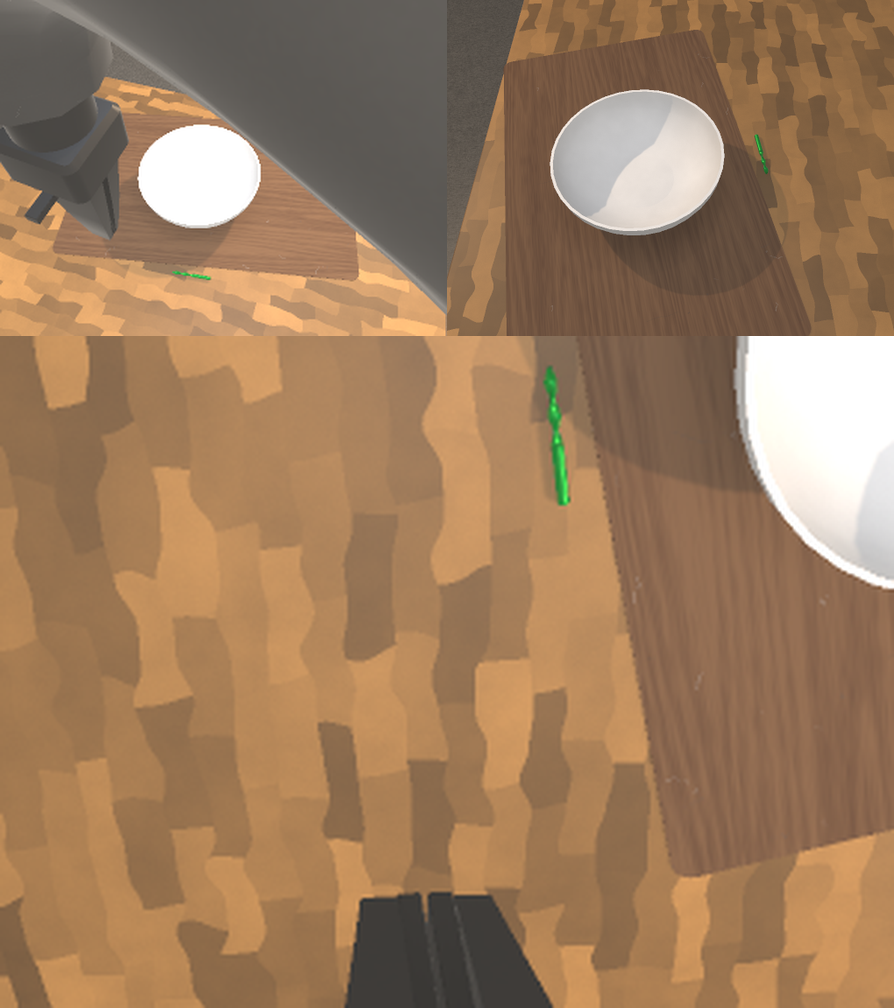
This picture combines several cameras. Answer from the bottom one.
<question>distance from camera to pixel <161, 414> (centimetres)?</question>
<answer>Approx. 33.7 cm.</answer>
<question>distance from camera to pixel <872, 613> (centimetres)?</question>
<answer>Approx. 42.3 cm.</answer>
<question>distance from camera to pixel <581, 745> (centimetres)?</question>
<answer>Approx. 43.6 cm.</answer>
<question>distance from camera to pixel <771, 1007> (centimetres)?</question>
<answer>Approx. 53.0 cm.</answer>
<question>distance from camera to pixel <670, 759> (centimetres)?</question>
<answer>Approx. 44.5 cm.</answer>
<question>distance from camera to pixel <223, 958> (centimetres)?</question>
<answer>Approx. 46.8 cm.</answer>
